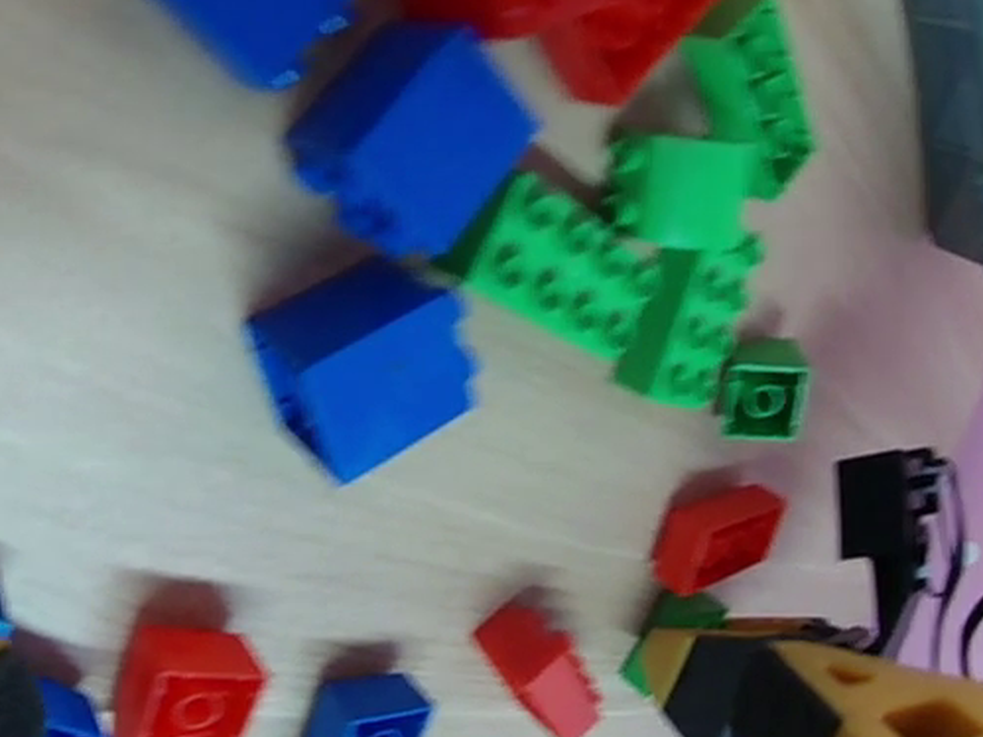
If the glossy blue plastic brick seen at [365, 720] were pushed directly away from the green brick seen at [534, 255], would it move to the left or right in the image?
left
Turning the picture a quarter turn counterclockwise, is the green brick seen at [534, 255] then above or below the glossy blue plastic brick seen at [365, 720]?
above
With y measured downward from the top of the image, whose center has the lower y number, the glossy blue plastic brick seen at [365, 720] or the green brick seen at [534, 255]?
the green brick
